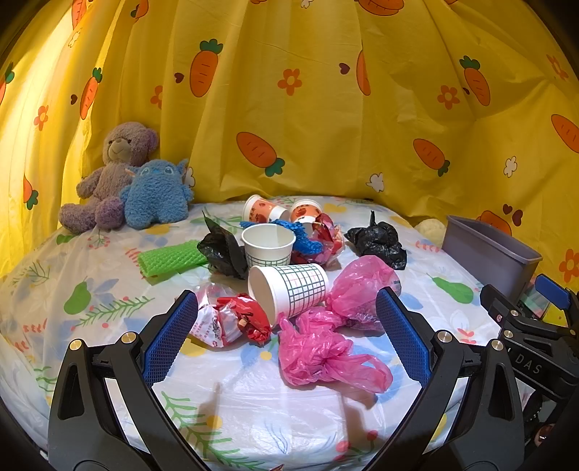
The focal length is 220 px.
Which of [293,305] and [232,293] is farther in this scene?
[232,293]

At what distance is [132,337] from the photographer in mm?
63

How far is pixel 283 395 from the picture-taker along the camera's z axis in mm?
152

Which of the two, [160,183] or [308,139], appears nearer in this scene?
[160,183]

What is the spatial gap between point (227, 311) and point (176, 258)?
155 millimetres

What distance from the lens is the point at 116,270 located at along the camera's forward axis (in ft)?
0.966

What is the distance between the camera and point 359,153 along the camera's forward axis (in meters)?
0.523

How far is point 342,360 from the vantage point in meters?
0.152

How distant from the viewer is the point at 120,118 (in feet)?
1.636

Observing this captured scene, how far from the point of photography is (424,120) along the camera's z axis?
0.543m

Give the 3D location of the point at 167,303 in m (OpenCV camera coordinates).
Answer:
(-0.156, 0.095, 0.248)

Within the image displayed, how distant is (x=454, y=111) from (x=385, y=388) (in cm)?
78.5

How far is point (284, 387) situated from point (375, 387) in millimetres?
79

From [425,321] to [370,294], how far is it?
127 mm

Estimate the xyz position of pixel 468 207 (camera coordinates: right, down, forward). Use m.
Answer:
(0.638, -0.081, 0.574)

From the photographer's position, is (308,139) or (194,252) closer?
(194,252)

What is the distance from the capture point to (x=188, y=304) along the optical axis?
96 mm

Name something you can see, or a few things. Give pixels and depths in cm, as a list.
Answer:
- purple bear (116,174): 48.8 cm
- blue monster (156,196): 46.0 cm
- carrot-print curtain (326,109): 49.3 cm
